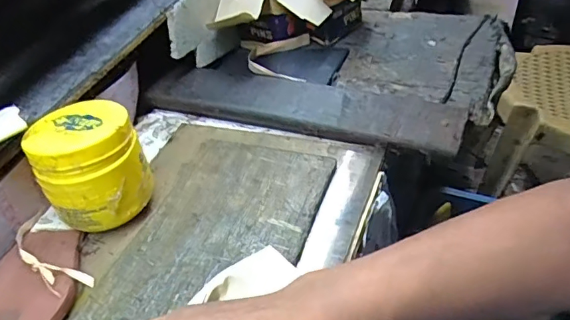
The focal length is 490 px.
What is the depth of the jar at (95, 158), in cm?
45.6
